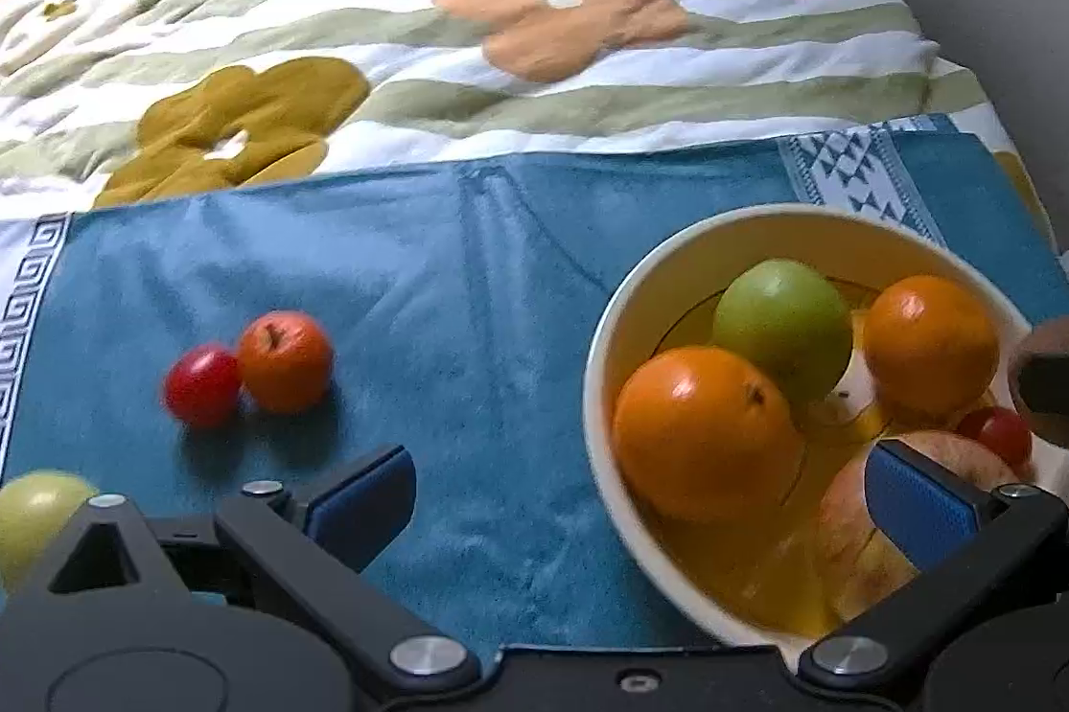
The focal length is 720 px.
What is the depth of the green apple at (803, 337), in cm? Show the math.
Real span ≈ 5.3 cm
Edge pixels: (732, 282), (844, 370)
Apparent span = √((844 - 732)² + (370 - 282)²) = 142 px
Depth = focal length × real span / apparent span = 720 × 5.3 / 142 = 26.9 cm
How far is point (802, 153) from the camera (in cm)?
38.3
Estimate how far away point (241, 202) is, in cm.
31.4
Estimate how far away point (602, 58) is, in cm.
74.8
